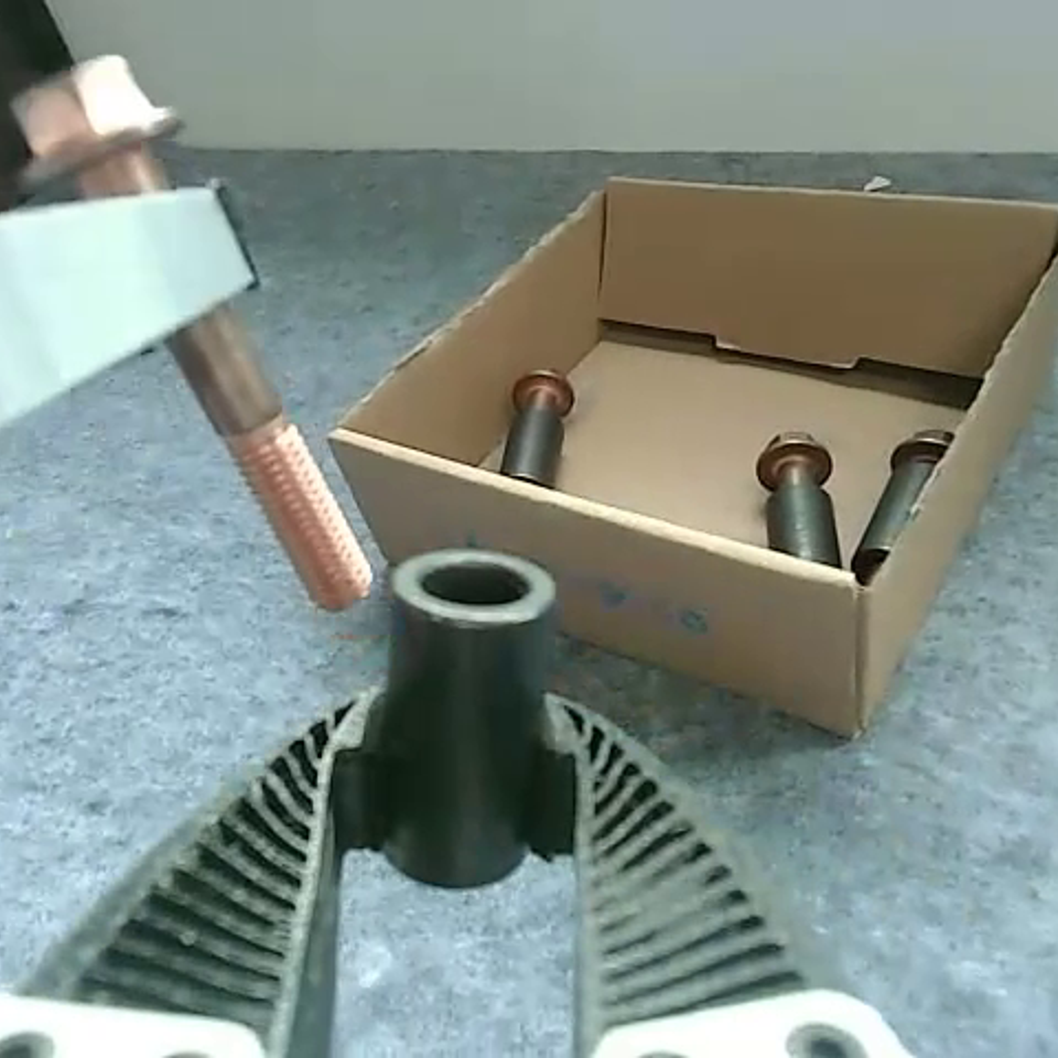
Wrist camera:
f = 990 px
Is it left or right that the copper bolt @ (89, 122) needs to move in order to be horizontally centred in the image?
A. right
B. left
A. right

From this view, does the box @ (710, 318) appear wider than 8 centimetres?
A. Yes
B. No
A. Yes

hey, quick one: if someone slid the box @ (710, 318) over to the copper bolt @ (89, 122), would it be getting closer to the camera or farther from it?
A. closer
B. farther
A. closer

